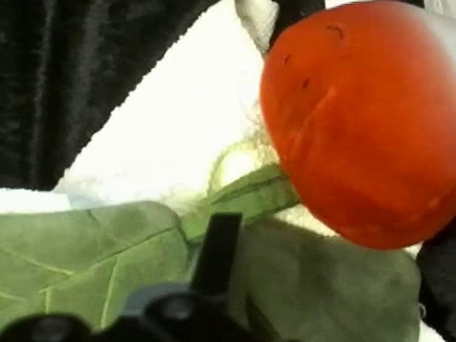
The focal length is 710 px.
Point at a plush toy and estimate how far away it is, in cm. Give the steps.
Position in the image: (374, 76)
Edges: (351, 241), (391, 1)
Span in the image = √((391 − 351)² + (241 − 1)²) = 243 px
Physical span ≈ 7.4 cm
Distance = focal length × physical span / span in the image = 710 × 7.4 / 243 = 21.6 cm
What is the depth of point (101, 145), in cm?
28.8
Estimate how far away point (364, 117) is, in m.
0.197
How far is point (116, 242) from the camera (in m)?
0.223
